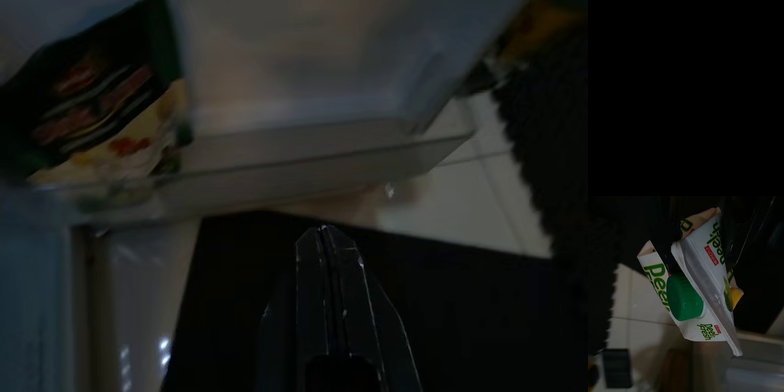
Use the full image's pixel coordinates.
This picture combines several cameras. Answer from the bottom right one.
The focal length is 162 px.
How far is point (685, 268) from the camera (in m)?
0.07
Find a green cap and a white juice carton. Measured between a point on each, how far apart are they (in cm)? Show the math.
Green cap: pixel (683, 297), depth ≈ 7.7 cm
White juice carton: pixel (696, 273), depth ≈ 6.8 cm
Offset across the image ≈ 1.2 cm
Depth offset = 7.7 − 6.8 = 0.9 cm
Straight-line distance = √(offset across the image² + depth offset²) = √(1.2² + 0.9²) = 1.5 cm
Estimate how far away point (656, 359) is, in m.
0.81
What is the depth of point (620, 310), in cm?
73.7
